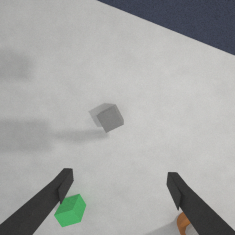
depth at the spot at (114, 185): 29 cm
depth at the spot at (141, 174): 27 cm
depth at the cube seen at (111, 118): 21 cm
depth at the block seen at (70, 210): 26 cm
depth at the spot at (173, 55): 21 cm
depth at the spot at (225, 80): 22 cm
